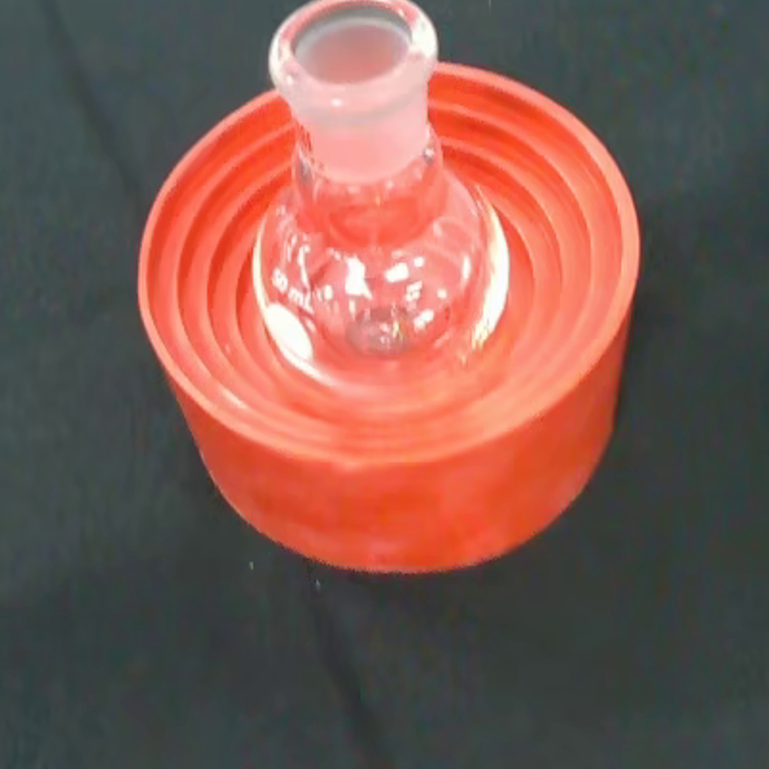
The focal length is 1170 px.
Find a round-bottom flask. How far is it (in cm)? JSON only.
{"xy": [380, 261], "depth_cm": 21.3}
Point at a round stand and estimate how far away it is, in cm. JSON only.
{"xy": [436, 482], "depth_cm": 20.4}
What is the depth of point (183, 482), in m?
0.258
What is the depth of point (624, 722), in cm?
21.4
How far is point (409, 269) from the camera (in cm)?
21.4
